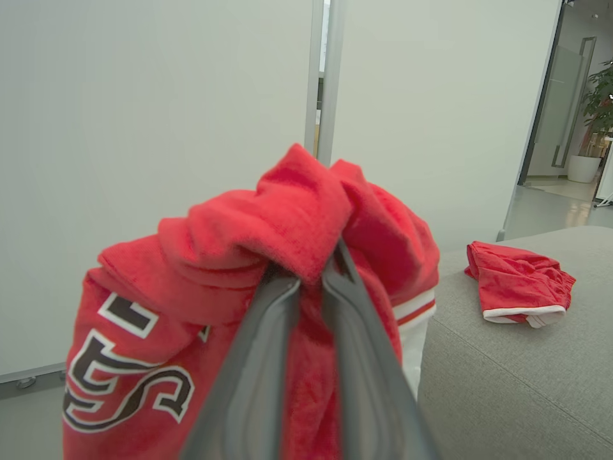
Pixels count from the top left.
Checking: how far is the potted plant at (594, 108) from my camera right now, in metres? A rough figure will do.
4.09 m, roughly.
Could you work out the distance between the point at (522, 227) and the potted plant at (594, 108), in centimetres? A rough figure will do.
Approximately 311 cm.
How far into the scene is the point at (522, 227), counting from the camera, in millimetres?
Around 2527 mm.
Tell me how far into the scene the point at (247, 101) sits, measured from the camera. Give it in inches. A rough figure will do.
About 28 in.
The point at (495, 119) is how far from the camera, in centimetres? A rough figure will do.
Maybe 113 cm.
